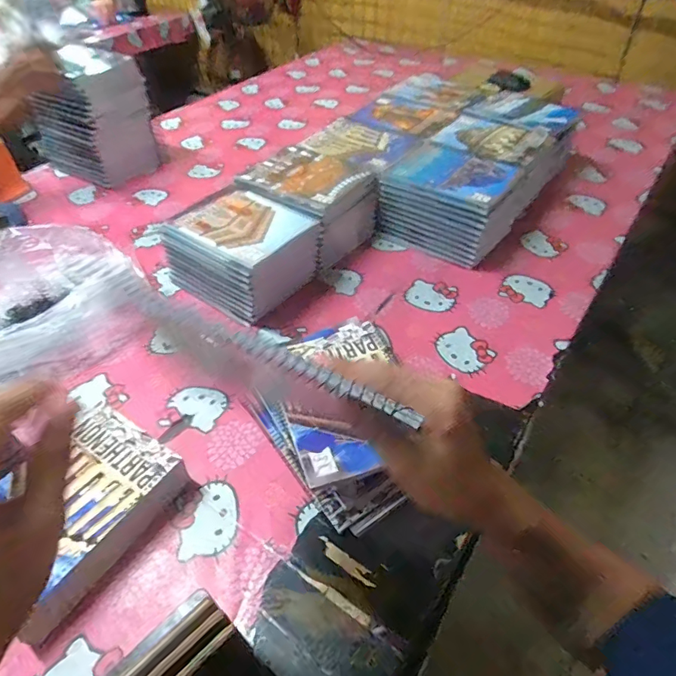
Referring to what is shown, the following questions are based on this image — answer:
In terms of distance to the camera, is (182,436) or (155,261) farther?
(155,261)

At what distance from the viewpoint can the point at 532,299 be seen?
747 millimetres

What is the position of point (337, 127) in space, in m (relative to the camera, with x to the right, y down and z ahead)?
(-0.002, -0.442, 0.972)

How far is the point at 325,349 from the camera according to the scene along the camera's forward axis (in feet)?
1.947

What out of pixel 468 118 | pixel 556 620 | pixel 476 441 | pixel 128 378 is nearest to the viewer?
pixel 476 441

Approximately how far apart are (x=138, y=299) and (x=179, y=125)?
83.8 centimetres

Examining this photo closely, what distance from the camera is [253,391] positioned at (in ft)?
2.044

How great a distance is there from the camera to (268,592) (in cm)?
45.5

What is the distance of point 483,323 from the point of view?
2.343 feet

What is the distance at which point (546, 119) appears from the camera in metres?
1.004

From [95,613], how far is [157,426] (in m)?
0.213

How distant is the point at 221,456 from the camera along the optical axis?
564 mm

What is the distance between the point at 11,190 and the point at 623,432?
1919 millimetres

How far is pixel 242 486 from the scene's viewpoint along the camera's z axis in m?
0.535

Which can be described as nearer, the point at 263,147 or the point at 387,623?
the point at 387,623

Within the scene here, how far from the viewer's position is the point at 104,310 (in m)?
0.678

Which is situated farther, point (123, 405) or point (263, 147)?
point (263, 147)

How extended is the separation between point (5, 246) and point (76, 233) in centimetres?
9.8

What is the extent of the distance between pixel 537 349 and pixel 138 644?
1.950 feet

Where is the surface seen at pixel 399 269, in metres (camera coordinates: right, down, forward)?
(0.107, -0.118, 0.801)

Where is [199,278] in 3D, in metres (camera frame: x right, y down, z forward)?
(-0.218, -0.093, 0.730)

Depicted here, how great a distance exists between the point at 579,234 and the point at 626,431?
103.8 centimetres

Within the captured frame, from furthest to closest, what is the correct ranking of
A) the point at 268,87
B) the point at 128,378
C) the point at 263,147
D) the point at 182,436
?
the point at 268,87
the point at 263,147
the point at 128,378
the point at 182,436
